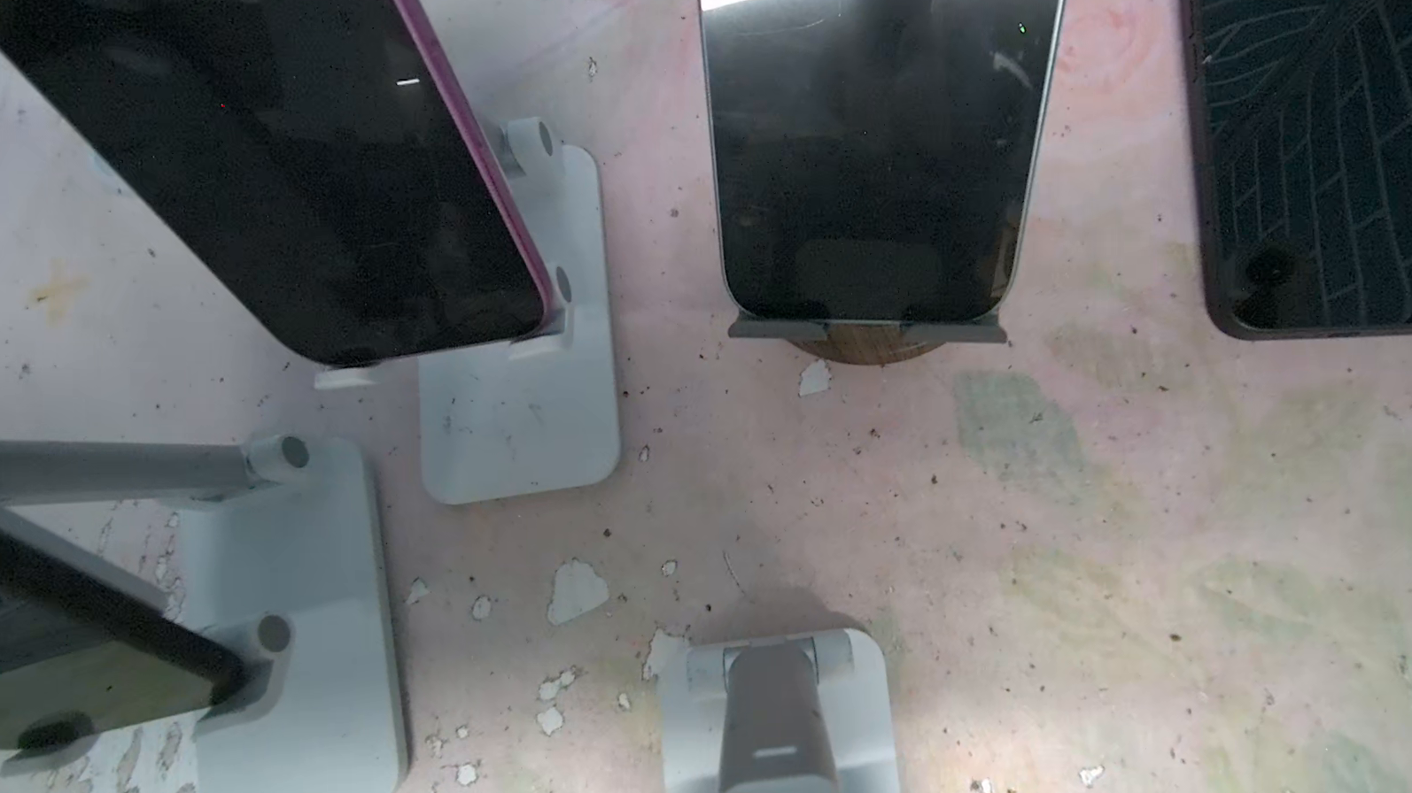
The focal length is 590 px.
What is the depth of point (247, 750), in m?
0.18
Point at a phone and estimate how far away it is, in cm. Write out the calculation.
Position in the image: (875, 127)
Endpoints: (706, 137), (1041, 137)
Size in the image = 1041 - 706 = 335 px
Real size ≈ 6.9 cm
Distance from the camera = focal length · real size / size in the image = 590 · 6.9 / 335 = 12.2 cm
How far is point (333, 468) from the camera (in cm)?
19.5
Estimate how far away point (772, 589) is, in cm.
18.2
